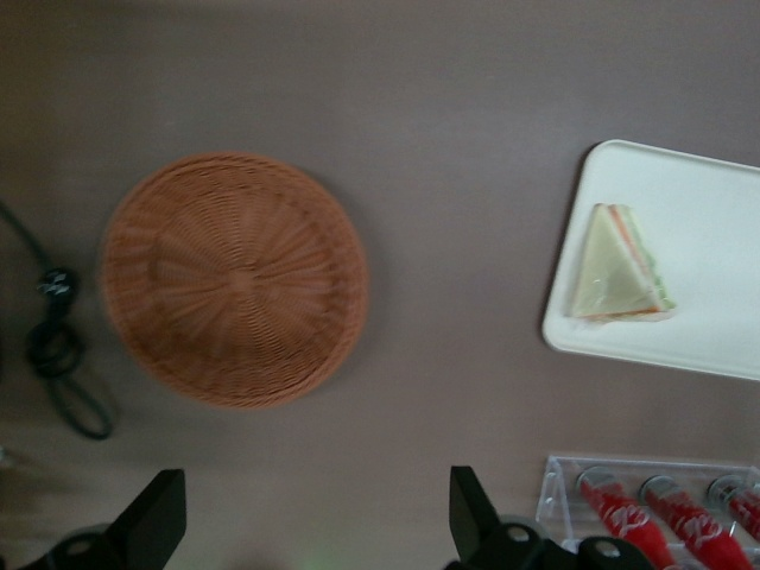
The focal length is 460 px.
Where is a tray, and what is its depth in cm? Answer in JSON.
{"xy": [695, 204], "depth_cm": 56.4}
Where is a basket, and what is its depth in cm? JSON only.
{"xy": [235, 264], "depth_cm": 54.3}
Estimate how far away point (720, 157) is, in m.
0.555
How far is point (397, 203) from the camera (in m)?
0.553
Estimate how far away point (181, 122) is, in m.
0.524
